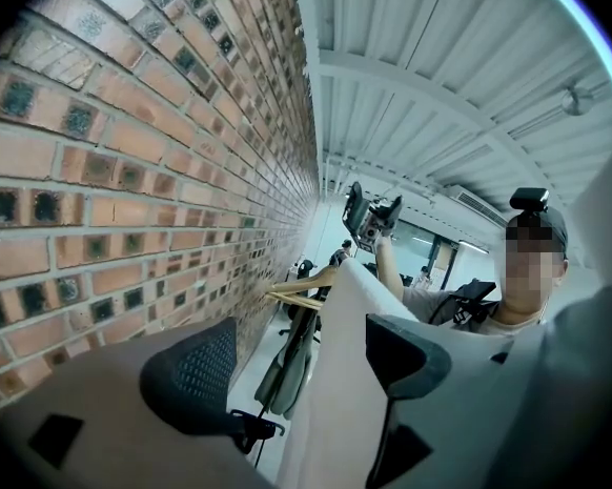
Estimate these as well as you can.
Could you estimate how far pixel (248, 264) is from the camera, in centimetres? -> Roughly 82.8 centimetres from the viewpoint.
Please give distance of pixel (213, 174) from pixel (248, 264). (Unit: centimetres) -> The distance is about 54.7 centimetres.
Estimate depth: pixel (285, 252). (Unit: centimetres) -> 175.2 centimetres.
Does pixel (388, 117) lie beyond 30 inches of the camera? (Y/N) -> Y
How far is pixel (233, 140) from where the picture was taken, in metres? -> 0.395 metres from the camera.
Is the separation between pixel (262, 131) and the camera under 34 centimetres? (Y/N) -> N
